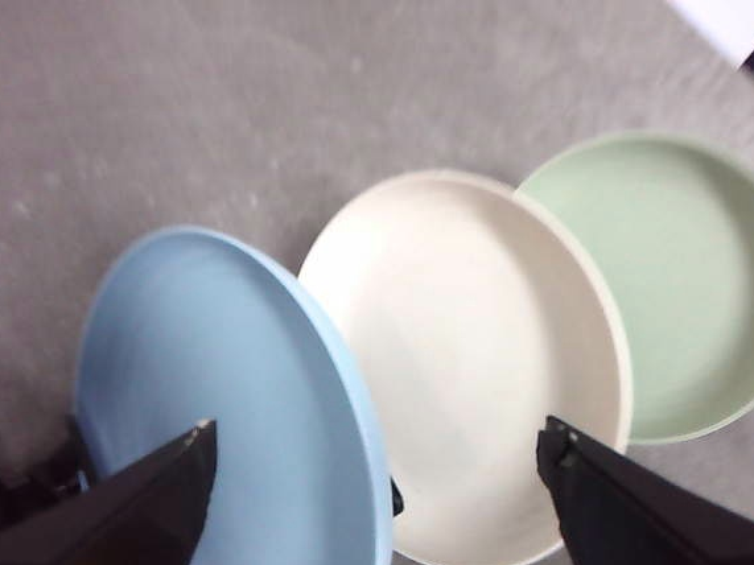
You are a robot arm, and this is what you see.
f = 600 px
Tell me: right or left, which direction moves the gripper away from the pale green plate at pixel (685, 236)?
Left.
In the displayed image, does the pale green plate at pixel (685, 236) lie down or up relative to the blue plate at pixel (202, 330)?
Up.
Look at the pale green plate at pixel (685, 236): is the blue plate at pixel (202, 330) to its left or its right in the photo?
Left.
